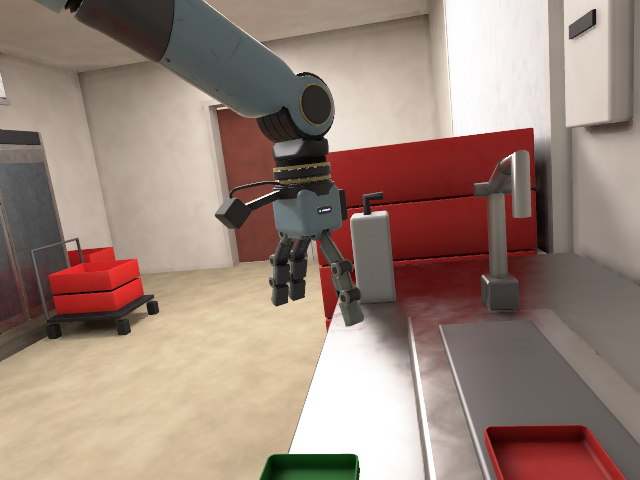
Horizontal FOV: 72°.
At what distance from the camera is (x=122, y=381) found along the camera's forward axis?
3042 millimetres

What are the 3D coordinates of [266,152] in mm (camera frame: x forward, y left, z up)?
(6150, 754, 1233)

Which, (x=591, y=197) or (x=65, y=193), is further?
(x=65, y=193)

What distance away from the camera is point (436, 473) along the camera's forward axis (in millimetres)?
558

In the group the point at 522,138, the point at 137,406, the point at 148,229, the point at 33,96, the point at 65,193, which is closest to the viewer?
the point at 522,138

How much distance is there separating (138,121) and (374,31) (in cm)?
342.0

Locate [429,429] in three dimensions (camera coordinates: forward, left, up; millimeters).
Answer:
(647, -162, -281)

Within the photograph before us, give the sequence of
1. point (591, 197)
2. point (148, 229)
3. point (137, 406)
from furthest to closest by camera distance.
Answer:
point (148, 229)
point (137, 406)
point (591, 197)

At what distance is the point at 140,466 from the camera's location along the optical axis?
6.910ft

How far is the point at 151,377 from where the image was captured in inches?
120.11

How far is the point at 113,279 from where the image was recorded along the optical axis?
3.995 metres

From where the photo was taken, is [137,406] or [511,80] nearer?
[511,80]

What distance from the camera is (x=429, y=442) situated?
61.9 cm

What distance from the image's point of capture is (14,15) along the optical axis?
3.943 m

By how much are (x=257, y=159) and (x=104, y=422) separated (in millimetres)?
4279

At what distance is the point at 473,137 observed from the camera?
5.305 ft

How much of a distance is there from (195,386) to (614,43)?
9.019 feet

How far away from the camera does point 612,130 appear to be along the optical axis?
1286mm

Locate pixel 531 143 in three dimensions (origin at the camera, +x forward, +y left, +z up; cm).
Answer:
(159.2, -77.1, 35.2)

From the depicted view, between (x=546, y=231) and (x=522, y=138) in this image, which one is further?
(x=546, y=231)

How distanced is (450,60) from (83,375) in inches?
150.04

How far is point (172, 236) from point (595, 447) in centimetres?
634.2

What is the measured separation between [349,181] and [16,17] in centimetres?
410.0
